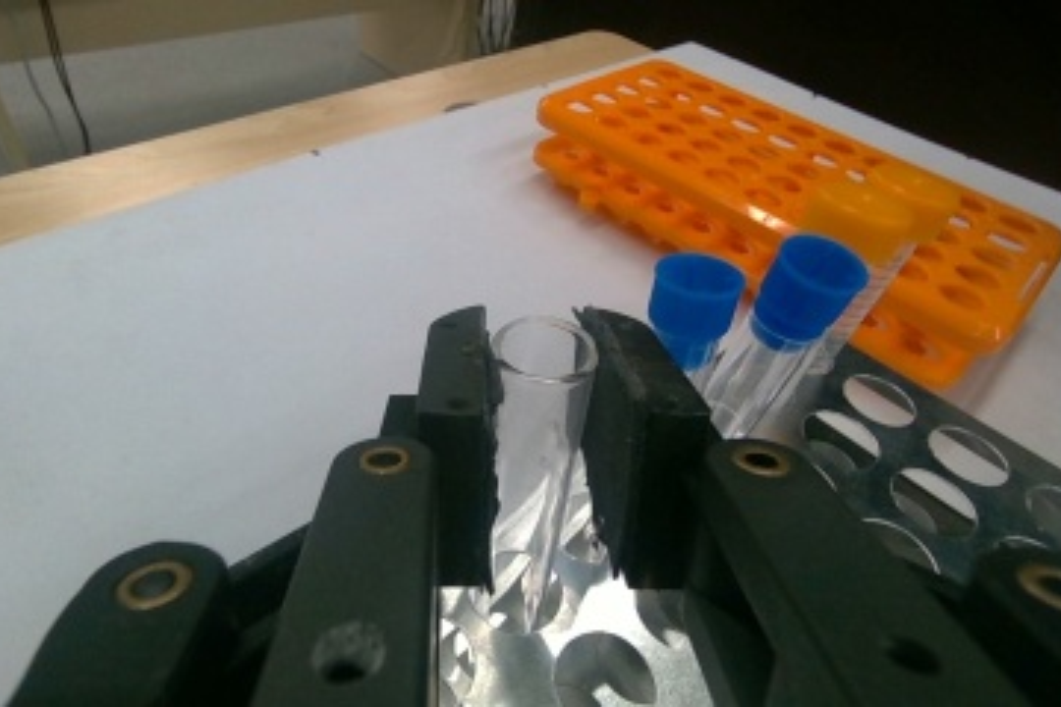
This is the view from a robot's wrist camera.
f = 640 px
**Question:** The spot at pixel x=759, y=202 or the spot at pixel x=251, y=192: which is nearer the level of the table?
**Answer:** the spot at pixel x=251, y=192

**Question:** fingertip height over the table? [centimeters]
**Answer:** ~11.5cm

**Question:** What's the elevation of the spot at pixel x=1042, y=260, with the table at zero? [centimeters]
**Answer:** ~4.6cm

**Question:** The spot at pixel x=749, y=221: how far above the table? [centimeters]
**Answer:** ~4.3cm

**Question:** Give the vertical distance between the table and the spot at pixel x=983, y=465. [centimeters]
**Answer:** ~7.0cm

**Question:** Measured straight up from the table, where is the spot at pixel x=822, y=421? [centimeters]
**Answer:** ~7.2cm

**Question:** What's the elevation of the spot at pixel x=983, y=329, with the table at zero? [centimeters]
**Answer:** ~4.6cm

